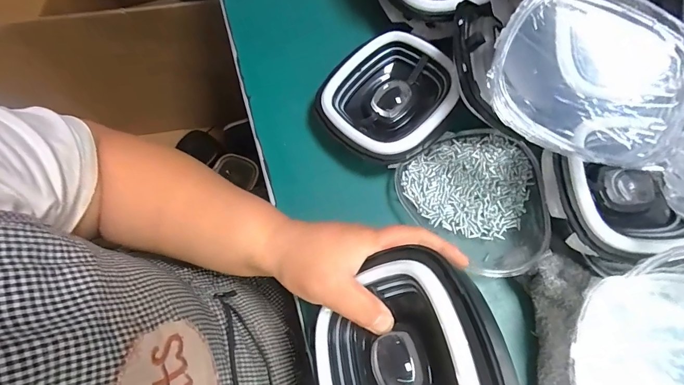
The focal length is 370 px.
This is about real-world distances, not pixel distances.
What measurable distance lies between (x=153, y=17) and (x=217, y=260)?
774mm

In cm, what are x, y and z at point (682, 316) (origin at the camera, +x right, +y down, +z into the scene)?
(25.1, 9.2, 27.0)

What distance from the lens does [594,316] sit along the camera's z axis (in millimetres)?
287

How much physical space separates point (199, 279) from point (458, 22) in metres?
0.363

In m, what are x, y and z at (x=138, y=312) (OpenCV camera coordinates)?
(-0.138, 0.082, 0.249)

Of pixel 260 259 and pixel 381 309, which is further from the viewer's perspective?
pixel 260 259

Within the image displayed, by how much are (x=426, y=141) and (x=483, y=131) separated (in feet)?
0.265

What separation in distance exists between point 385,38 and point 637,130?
0.237m

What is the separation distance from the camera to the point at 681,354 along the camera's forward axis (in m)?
0.268

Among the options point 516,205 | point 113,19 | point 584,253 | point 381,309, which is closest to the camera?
point 381,309

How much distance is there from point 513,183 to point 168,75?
971mm

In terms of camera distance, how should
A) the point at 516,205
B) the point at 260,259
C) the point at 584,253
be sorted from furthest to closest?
1. the point at 516,205
2. the point at 584,253
3. the point at 260,259

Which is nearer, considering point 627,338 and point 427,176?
point 627,338

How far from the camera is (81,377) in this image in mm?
202

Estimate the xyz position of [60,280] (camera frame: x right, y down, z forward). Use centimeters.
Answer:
(-16.7, 5.2, 21.8)

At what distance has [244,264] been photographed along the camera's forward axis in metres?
0.307

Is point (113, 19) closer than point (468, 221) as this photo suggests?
No

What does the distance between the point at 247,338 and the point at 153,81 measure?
90.4cm

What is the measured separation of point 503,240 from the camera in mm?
349

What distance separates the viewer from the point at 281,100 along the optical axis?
89.5 centimetres

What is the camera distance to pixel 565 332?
0.309 meters

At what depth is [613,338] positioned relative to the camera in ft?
0.930

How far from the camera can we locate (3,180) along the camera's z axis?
0.217 meters
